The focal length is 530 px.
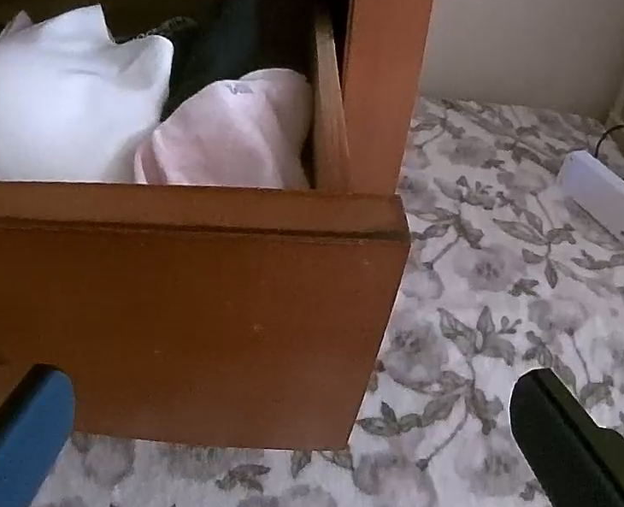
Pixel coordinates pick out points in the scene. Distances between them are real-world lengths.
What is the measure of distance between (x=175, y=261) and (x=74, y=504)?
27.2 centimetres

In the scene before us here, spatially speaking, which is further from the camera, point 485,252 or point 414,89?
point 485,252

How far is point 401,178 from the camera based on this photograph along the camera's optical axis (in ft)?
1.833

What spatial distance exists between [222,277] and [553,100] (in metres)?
0.725

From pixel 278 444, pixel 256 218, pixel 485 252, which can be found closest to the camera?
pixel 256 218

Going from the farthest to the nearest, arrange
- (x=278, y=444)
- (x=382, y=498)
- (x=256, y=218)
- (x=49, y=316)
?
(x=382, y=498)
(x=278, y=444)
(x=49, y=316)
(x=256, y=218)

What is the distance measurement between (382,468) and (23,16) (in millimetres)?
404

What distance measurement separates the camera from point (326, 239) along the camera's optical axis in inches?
5.23

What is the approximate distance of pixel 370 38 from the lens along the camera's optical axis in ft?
0.921

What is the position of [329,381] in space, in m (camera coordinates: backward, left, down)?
(-0.184, -0.006, 0.046)

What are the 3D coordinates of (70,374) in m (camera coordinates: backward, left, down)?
(-0.184, 0.092, 0.048)

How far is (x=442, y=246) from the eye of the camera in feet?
1.627

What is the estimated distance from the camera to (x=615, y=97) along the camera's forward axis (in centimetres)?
69.8

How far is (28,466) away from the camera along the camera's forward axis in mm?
86

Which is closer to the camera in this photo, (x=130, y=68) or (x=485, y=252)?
(x=130, y=68)

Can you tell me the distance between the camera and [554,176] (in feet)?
1.927

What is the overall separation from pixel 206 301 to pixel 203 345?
24mm

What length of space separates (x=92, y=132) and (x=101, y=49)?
74 mm

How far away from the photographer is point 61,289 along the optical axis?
0.147 m

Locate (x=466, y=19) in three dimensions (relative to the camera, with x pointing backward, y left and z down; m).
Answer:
(-0.623, -0.208, -0.305)

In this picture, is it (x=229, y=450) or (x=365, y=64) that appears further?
(x=229, y=450)

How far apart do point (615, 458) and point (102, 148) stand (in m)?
0.219

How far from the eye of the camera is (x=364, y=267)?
0.140 m
